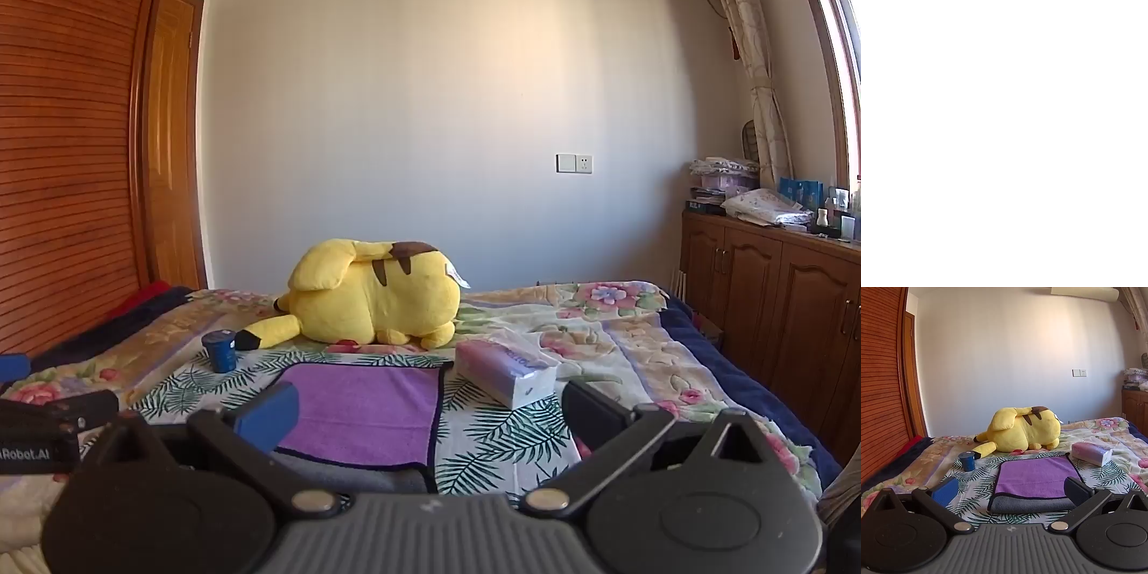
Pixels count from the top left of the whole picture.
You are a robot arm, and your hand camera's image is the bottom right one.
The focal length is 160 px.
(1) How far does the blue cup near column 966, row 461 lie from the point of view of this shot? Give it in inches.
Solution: 24.0
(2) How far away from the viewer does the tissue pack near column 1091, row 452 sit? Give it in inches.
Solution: 21.4
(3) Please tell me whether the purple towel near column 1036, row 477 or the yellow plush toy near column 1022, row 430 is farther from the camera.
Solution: yellow plush toy
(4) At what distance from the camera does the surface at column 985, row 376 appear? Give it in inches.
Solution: 68.0
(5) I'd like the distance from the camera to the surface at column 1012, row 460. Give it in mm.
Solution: 665
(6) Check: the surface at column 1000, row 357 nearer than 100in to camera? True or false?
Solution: true
